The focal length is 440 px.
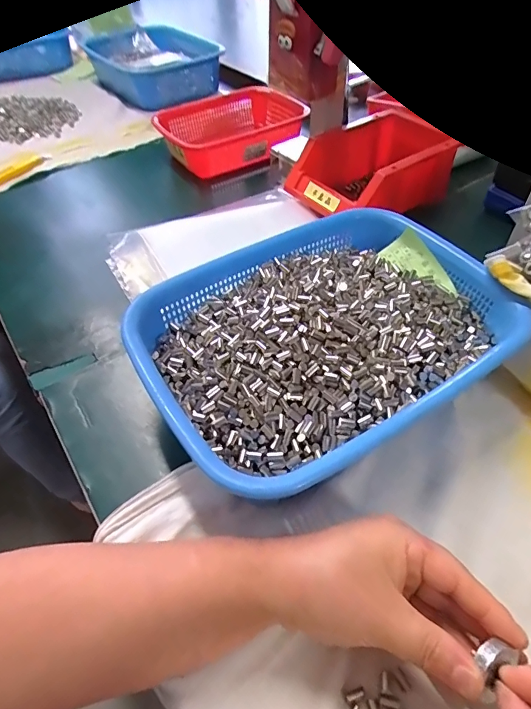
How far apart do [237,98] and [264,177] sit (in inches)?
7.24

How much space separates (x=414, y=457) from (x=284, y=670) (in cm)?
16.7

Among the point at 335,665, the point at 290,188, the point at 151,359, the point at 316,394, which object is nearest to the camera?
the point at 335,665

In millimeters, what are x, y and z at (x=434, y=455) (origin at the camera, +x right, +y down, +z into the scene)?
(128, 77, 333)

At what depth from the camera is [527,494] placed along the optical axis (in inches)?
12.17

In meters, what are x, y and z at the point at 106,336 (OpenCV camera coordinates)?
(-0.159, -0.018, 0.440)

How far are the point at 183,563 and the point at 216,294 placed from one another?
22.4 cm

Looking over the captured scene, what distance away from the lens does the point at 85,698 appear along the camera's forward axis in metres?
0.230

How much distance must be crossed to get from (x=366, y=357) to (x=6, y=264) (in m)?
0.427

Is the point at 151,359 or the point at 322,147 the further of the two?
the point at 322,147

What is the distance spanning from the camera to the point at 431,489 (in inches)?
12.44

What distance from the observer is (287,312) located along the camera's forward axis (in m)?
0.337

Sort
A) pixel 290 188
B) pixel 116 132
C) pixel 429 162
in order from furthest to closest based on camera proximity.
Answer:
pixel 116 132 > pixel 290 188 > pixel 429 162

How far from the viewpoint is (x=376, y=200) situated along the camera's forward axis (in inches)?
18.68

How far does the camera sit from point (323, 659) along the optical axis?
252mm

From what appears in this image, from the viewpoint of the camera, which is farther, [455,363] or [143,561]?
[455,363]

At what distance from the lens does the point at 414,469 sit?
32.8 centimetres

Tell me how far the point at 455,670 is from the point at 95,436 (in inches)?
11.01

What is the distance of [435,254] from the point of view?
39.8 centimetres

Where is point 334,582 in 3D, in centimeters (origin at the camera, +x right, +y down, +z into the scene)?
(3.4, 11.3, 21.8)

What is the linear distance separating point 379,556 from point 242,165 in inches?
22.02

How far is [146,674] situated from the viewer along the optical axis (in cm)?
23.2

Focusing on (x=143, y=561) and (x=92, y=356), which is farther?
(x=92, y=356)
